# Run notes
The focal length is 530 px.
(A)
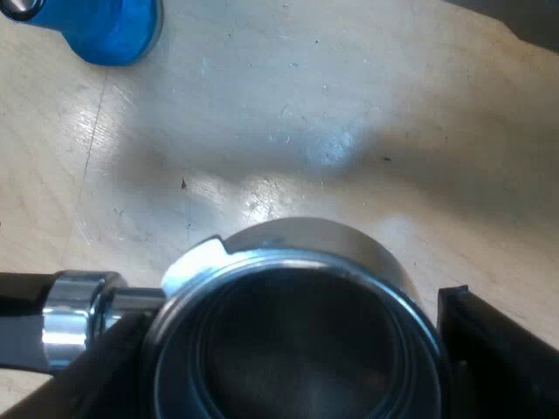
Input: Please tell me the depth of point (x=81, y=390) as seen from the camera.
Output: 0.077 m
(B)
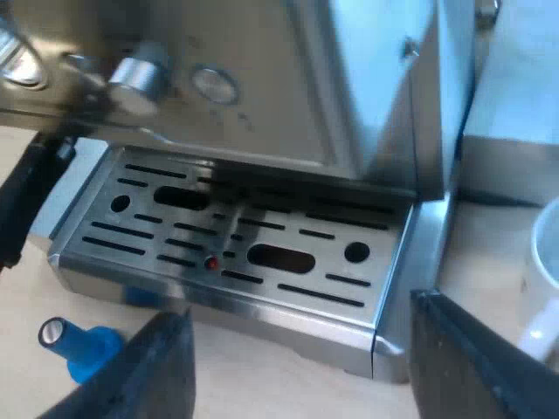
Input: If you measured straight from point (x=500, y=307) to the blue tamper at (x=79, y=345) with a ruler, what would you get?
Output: 0.321 m
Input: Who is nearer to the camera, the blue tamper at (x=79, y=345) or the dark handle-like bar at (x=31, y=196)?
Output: the dark handle-like bar
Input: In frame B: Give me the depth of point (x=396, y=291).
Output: 0.367 m
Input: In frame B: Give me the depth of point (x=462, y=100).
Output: 0.399 m
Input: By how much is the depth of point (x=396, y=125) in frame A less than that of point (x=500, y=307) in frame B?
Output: 0.163 m
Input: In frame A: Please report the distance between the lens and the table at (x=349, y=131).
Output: 0.242 m
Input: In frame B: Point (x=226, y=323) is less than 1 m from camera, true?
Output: yep
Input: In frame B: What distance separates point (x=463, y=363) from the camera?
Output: 0.091 m
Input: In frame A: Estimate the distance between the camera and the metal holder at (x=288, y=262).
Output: 0.096 m
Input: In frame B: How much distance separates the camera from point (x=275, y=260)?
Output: 0.415 m
